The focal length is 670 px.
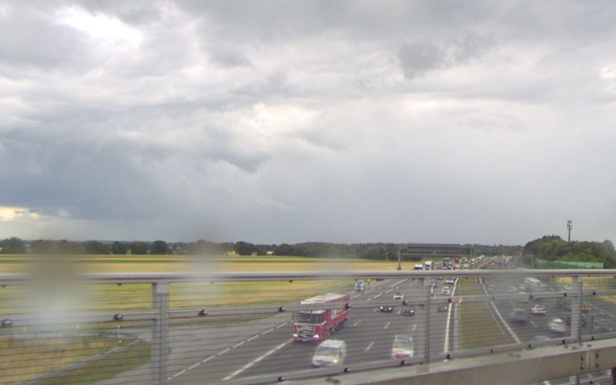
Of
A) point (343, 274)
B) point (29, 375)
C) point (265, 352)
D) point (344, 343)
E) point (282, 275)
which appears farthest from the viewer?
point (265, 352)

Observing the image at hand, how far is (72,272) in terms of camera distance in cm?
327

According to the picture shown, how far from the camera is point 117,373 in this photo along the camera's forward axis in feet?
154

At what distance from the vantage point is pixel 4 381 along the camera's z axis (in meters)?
44.4

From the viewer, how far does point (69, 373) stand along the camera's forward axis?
47.5 metres

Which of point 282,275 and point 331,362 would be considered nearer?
point 282,275

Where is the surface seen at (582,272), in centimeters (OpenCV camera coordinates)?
(249, 69, 583)

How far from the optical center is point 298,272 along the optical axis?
13.2ft

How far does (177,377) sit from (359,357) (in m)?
16.8

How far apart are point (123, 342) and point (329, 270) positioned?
206 feet

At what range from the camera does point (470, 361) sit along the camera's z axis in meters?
49.0

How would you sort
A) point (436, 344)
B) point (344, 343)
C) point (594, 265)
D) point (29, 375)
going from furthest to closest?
point (344, 343) → point (29, 375) → point (594, 265) → point (436, 344)

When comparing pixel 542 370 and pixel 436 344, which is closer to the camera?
pixel 436 344

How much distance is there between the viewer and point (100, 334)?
2568 inches

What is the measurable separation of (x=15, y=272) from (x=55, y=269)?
17 centimetres

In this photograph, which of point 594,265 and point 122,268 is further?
point 594,265

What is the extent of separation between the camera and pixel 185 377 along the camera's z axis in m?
44.9

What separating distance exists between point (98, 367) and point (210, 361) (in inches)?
318

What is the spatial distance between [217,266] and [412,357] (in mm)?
50963

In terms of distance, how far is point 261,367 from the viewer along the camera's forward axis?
49.3m

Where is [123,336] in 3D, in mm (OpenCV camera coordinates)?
(-16948, 12873, 62736)

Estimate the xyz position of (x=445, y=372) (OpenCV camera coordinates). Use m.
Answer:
(10.43, 13.10, 49.03)

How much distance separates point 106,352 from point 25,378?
10.1 m
